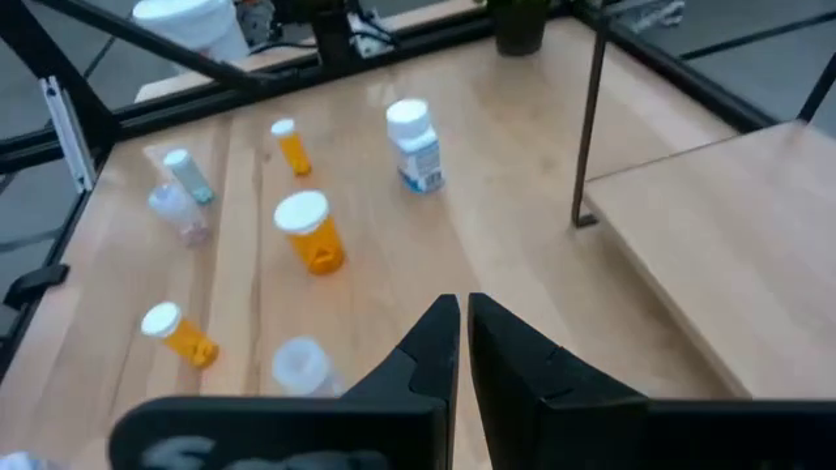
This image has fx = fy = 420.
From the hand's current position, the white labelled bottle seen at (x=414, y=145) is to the left.
